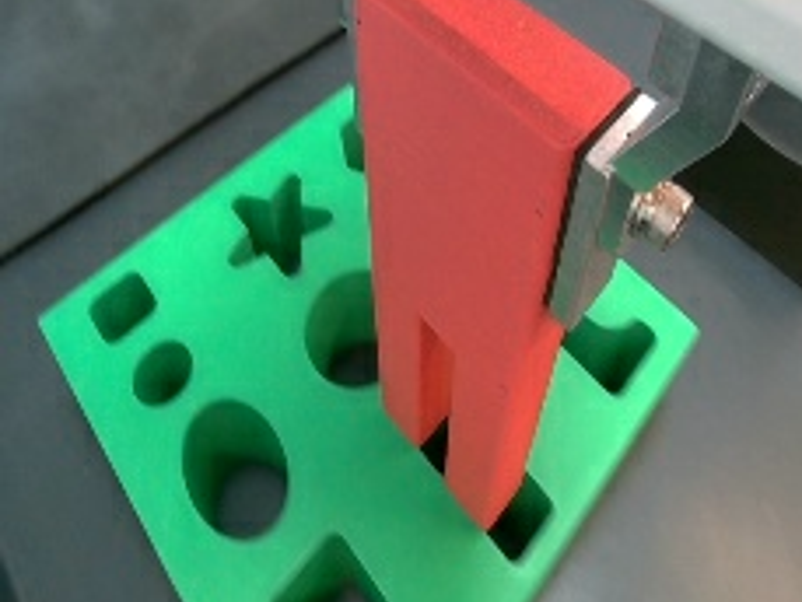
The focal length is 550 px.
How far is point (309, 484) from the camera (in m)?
0.23
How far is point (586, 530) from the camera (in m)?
0.28
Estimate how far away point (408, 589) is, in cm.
21.3
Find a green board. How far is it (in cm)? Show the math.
Location: (229, 344)
Endpoints: (95, 277), (547, 572)
Span in the image = √((547 − 95)² + (572 − 277)²) = 540 px
True span ≈ 24.3 cm
Depth = focal length × true span ÷ span in the image = 550 × 24.3 ÷ 540 = 24.8 cm
